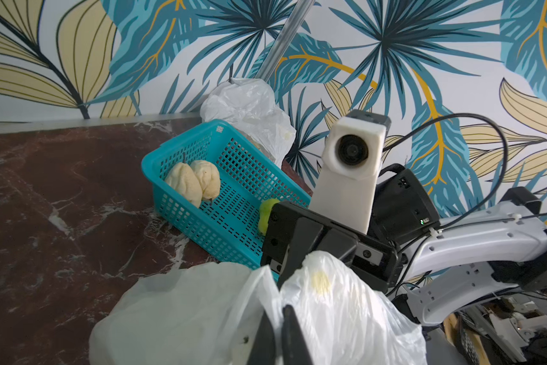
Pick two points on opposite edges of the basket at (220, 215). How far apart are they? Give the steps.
Physical size ≈ 24.4 cm
Edge pixels: (183, 232), (257, 149)
Apparent size = √((257 - 183)² + (232 - 149)²) = 111 px
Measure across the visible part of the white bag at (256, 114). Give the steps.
Physical size ≈ 28.7 cm
Edge pixels: (214, 89), (294, 137)
Apparent size = √((294 - 214)² + (137 - 89)²) = 93 px
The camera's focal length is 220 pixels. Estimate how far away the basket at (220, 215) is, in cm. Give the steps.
Distance from the camera = focal length · physical size / apparent size = 220 · 24.4 / 111 = 48.4 cm
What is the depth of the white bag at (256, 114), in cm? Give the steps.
Distance from the camera = focal length · physical size / apparent size = 220 · 28.7 / 93 = 67.9 cm
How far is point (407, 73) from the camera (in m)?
0.622
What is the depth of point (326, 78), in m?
0.724
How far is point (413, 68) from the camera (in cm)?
61.3
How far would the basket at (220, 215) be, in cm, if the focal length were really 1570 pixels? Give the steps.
Distance from the camera = focal length · physical size / apparent size = 1570 · 24.4 / 111 = 345.1 cm
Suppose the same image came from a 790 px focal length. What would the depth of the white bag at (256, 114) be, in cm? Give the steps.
Distance from the camera = focal length · physical size / apparent size = 790 · 28.7 / 93 = 243.8 cm
